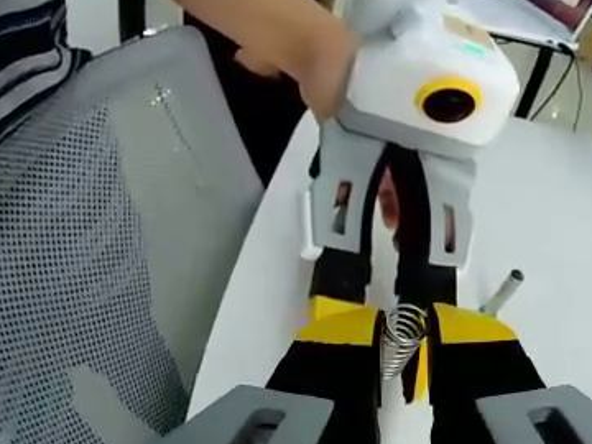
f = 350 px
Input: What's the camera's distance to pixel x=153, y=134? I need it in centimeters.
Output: Roughly 23.6 centimeters.
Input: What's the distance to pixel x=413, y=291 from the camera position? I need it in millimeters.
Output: That's 153 millimeters.
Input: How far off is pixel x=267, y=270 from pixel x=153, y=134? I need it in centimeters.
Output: Just about 13.6 centimeters.
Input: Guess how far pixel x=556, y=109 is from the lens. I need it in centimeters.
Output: Around 222.6 centimeters.
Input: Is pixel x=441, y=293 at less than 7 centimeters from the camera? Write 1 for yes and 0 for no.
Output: 0
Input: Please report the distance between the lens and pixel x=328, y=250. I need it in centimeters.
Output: Close to 15.2 centimeters.
